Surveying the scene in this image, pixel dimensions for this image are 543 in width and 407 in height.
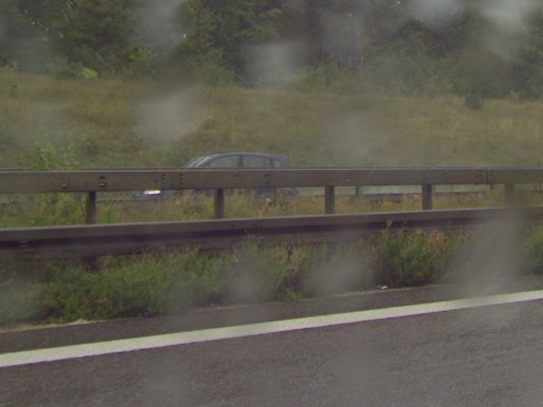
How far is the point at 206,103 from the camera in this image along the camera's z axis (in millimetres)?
37955

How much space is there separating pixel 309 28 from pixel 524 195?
60364mm

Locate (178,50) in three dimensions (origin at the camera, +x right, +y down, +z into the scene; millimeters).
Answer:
(-6313, -9999, 50710)

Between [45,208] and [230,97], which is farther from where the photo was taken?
[230,97]

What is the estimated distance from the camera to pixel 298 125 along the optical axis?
38.1 m

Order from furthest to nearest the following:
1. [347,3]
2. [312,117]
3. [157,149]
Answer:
[347,3] → [312,117] → [157,149]

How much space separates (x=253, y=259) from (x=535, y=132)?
42470 millimetres

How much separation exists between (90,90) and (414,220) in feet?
99.9

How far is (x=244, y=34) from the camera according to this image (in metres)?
55.1

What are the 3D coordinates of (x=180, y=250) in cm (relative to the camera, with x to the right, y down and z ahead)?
(-83, 41, 702)

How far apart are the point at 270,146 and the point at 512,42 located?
39.6 meters

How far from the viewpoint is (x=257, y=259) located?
7.18 meters

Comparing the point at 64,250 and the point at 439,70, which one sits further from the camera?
the point at 439,70

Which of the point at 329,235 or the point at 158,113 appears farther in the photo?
the point at 158,113

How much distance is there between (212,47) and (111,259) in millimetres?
48856

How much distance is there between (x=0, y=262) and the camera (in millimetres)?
7096

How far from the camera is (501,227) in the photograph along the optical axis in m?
8.80

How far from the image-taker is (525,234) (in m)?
8.74

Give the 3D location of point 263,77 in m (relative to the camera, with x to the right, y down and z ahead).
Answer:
(-0.52, -7.57, 46.68)

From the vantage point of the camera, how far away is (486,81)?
64.7 metres

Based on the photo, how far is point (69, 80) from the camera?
3762cm

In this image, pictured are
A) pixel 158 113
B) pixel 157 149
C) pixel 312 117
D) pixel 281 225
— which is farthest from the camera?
pixel 312 117

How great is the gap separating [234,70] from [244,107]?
54.5 feet
